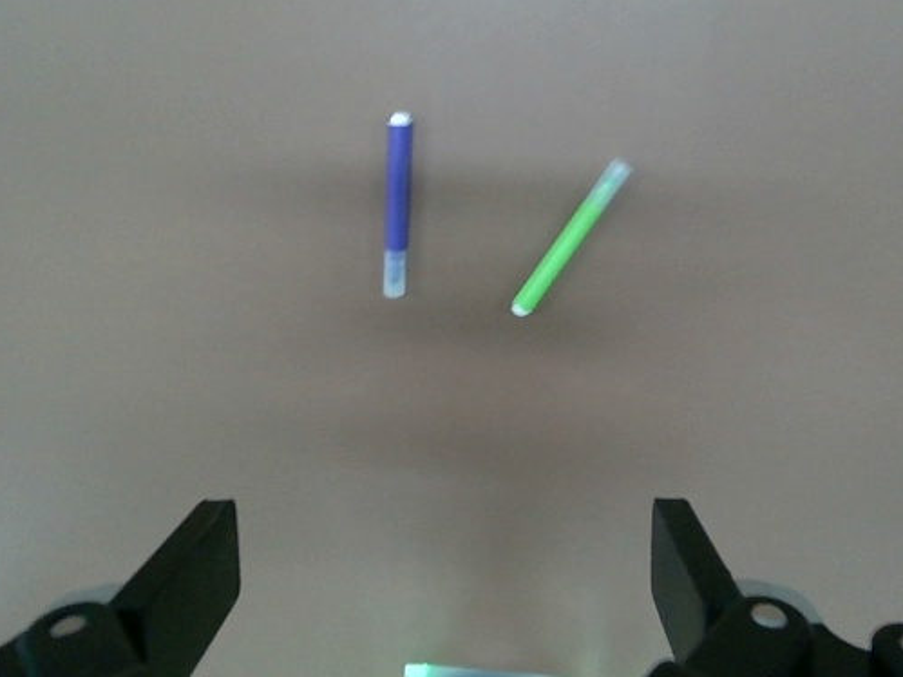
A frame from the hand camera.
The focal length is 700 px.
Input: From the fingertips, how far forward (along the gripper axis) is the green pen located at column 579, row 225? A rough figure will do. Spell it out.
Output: three hundred thirty-five millimetres
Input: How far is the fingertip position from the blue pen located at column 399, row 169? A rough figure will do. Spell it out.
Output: three hundred fifty-three millimetres
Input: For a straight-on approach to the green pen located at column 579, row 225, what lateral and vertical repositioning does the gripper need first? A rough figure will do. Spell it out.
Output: seventy-two millimetres to the right, fifty-one millimetres up
